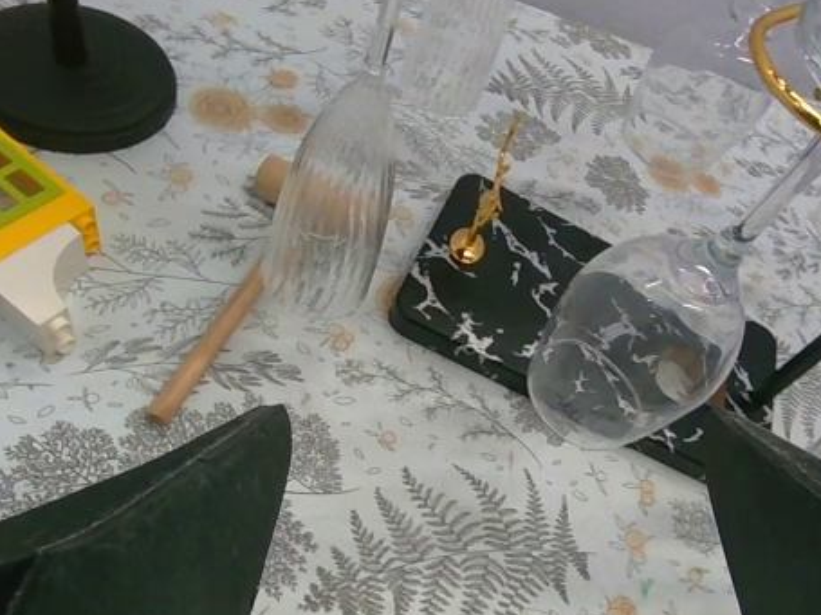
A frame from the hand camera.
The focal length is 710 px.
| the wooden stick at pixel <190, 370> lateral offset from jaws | 6.2 in left. |
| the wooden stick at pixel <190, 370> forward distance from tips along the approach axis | 5.3 in. |
